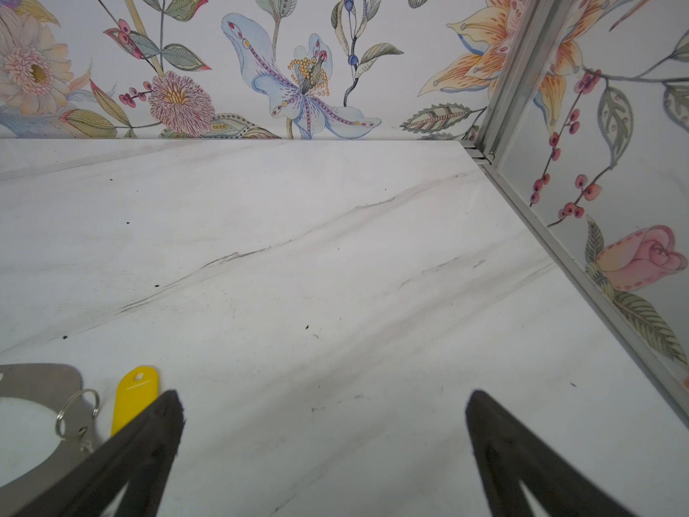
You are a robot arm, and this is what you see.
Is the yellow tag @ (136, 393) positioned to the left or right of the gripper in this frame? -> left
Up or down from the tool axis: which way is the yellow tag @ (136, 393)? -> down
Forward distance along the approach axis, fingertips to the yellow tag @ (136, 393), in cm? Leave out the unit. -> 5.6
